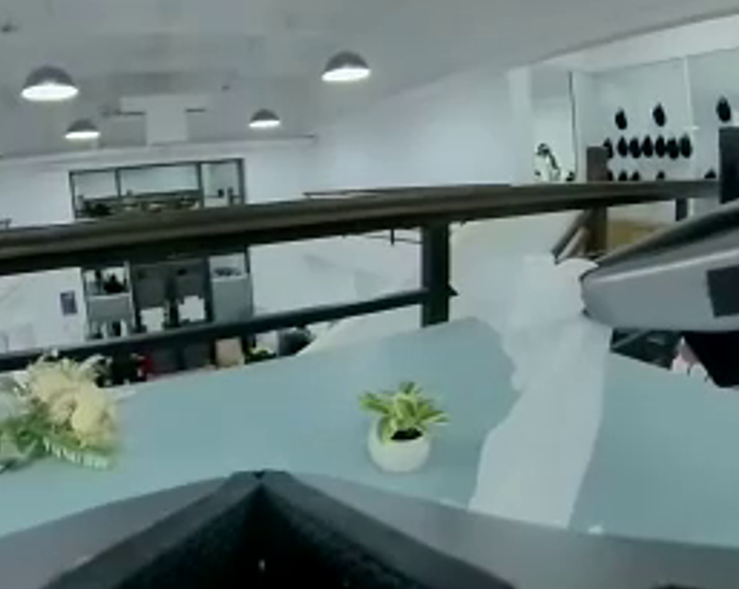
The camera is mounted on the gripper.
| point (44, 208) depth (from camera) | 5281 mm |
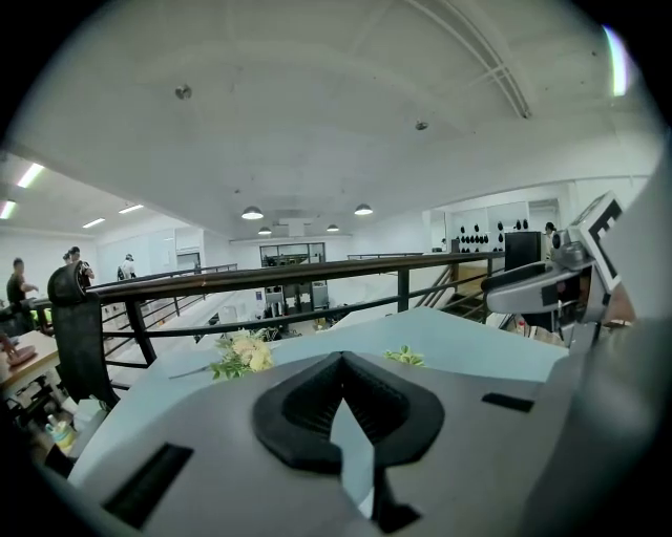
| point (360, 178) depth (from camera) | 4272 mm |
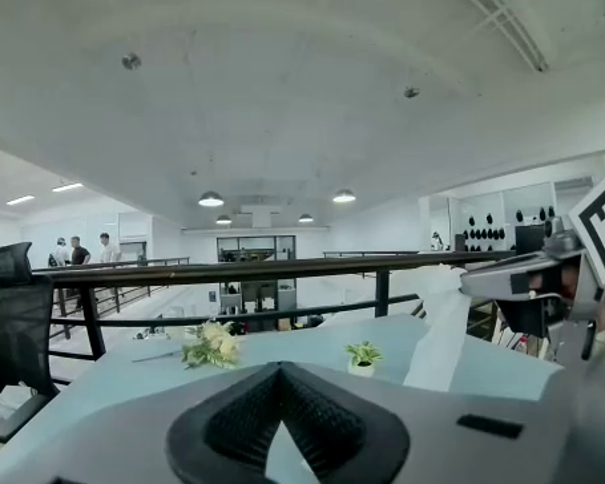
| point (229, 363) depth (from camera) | 428 mm |
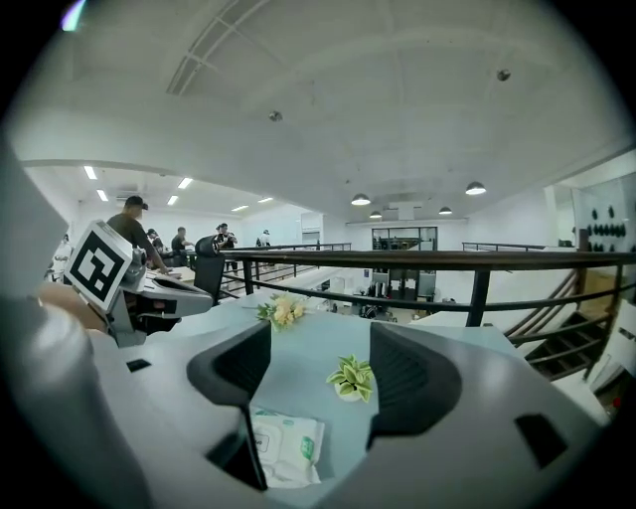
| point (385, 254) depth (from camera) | 601 mm |
